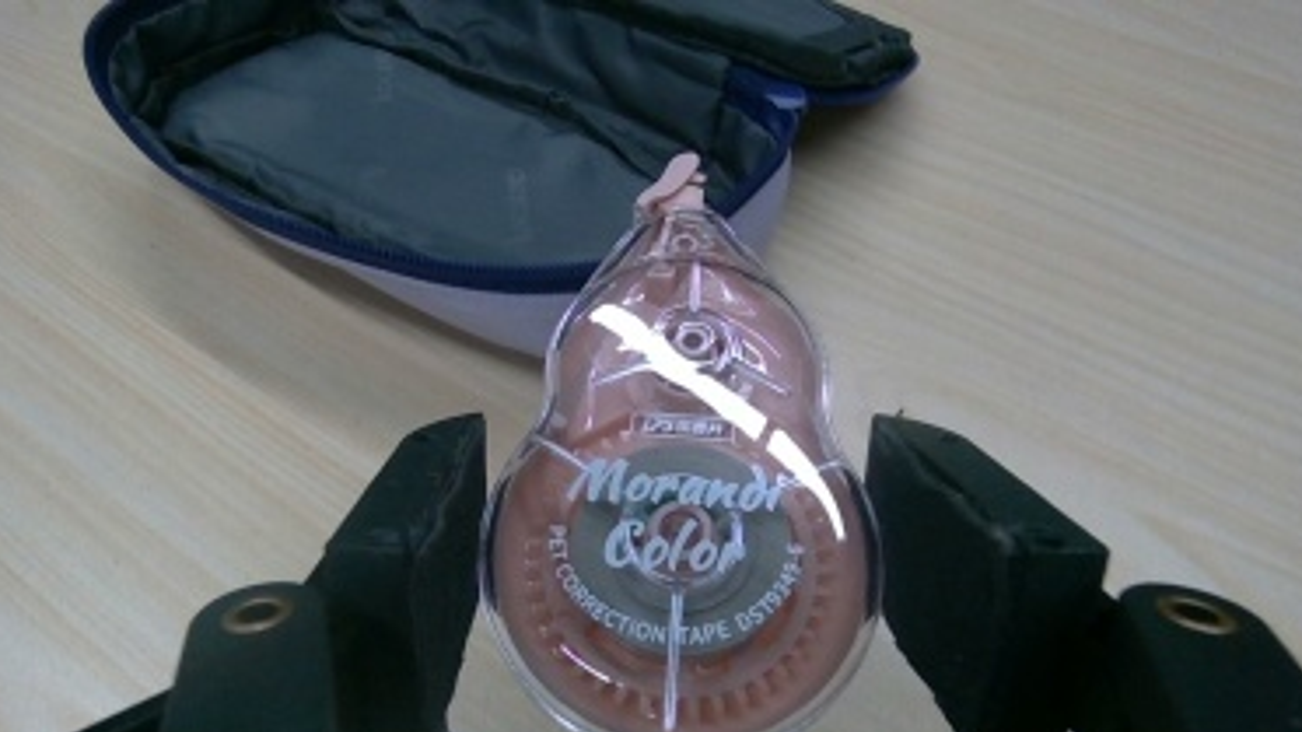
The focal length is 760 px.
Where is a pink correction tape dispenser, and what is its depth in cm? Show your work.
Location: (680, 562)
Edges: (489, 530), (828, 417)
Apparent size = √((828 − 489)² + (530 − 417)²) = 357 px
True size ≈ 4.3 cm
Depth = focal length × true size ÷ apparent size = 760 × 4.3 ÷ 357 = 9.2 cm
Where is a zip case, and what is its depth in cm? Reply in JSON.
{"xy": [435, 138], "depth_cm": 27.0}
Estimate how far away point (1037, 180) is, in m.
0.270
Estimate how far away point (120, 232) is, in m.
0.256
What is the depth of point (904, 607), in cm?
8.9
